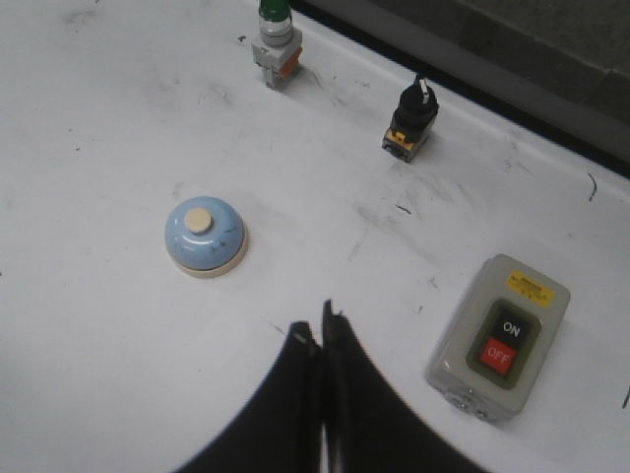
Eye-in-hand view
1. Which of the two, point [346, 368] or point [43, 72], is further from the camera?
Point [43, 72].
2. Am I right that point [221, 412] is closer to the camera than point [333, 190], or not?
Yes.
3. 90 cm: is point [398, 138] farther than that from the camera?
No.
